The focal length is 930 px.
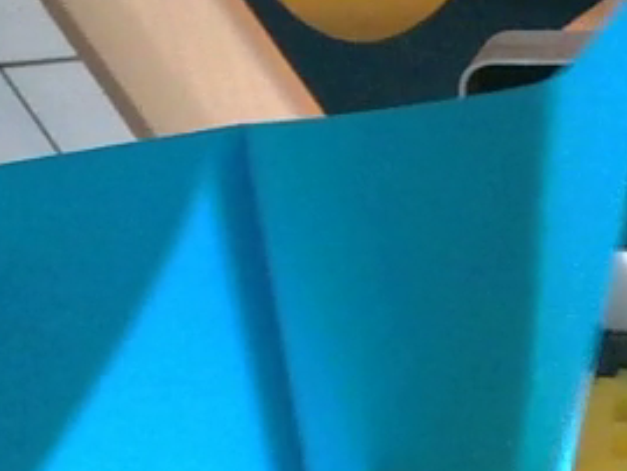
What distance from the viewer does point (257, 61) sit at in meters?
0.753

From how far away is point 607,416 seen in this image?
6.28 inches

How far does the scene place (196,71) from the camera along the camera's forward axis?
2.524 ft

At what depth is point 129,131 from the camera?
0.720 meters

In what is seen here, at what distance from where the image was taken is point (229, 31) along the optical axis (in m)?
0.754

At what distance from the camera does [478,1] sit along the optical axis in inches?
27.08

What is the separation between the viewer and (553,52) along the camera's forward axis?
18.6 centimetres

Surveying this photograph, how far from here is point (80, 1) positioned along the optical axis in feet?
2.584
